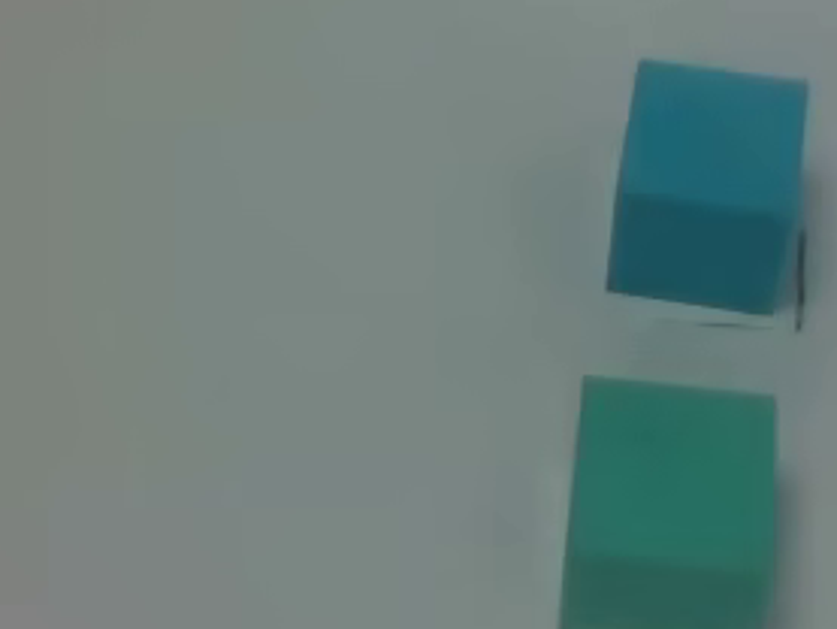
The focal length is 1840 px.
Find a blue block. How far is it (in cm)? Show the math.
Location: (711, 182)
Edge pixels: (697, 304), (729, 73)
Span in pixels = sqrt((729 - 697)**2 + (304 - 73)**2) = 233 px
Actual span ~ 5.4 cm
Distance from the camera = focal length * actual span / span in pixels = 1840 * 5.4 / 233 = 42.6 cm
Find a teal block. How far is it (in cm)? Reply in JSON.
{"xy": [675, 509], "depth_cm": 36.1}
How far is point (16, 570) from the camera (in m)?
0.393
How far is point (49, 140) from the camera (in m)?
0.470
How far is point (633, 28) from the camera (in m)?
0.495
